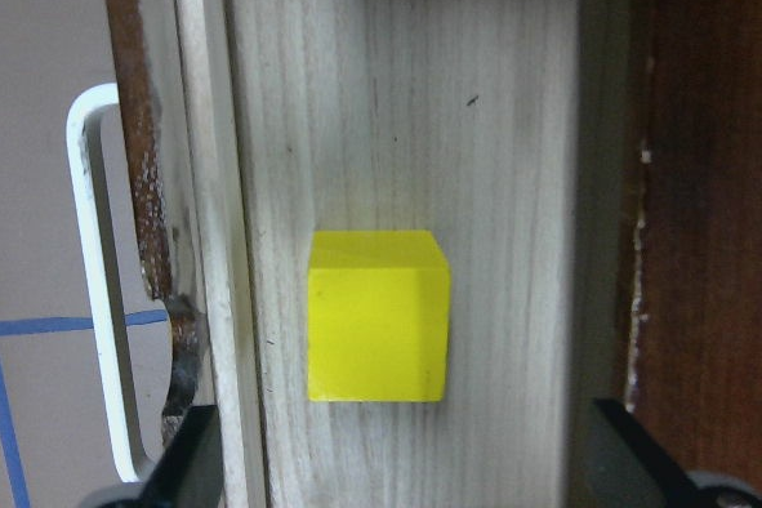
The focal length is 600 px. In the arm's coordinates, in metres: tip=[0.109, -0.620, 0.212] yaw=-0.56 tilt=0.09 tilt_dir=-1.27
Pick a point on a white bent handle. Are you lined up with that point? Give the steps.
White bent handle: at (133, 463)
Going straight down, the gripper lands at: (380, 343)
Gap right in the image ≈ -0.097 m
Gap up in the image ≈ -0.056 m
Image right, in the arm's axes = (cos(yaw), sin(yaw)) = (cos(-0.56), sin(-0.56)) = (0.847, -0.531)
Image up, in the arm's axes = (-sin(yaw), cos(yaw)) = (0.531, 0.847)
Move = gap right * image right + gap up * image up = -0.097 * (0.847, -0.531) + (-0.056) * (0.531, 0.847) = (-0.112, 0.004) m
New position = tip + move = (0.109, -0.620) + (-0.112, 0.004) = (-0.003, -0.616) m
Distance to move = sqrt((-0.112)^2 + 0.004^2) = 0.112 m
Lined up (within 0.02 m)? 0.112 >= 0.02, so no
